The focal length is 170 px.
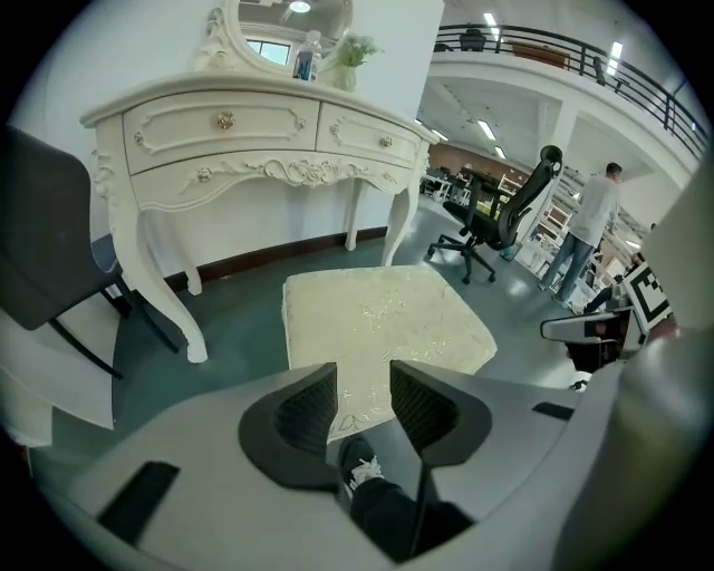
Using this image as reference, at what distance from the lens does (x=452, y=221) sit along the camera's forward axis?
8.271 feet

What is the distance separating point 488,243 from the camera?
1042 millimetres

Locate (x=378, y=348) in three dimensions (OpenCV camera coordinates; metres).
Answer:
(0.028, 0.087, 0.216)

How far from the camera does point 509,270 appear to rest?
5.233 feet

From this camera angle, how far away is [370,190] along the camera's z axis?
1029mm

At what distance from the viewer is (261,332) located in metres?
0.60

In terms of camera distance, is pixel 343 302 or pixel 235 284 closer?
pixel 343 302

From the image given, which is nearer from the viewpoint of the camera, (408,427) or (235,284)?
(408,427)

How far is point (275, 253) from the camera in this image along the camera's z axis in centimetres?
88.5

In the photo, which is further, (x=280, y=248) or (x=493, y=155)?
(x=493, y=155)

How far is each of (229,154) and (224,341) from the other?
24.57 inches

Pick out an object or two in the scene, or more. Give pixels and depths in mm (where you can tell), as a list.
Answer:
- dark chair (44,245)
- person (591,223)
- stool (384,323): 247 mm
- dressing table (257,134)

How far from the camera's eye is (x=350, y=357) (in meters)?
0.20

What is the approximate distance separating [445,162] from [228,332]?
23.351ft

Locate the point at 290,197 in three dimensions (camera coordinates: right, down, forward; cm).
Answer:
(-33.7, -42.9, 75.4)

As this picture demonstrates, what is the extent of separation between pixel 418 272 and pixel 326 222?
79.8 centimetres

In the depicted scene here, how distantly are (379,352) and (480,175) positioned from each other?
49.26 inches

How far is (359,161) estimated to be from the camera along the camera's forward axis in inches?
16.16
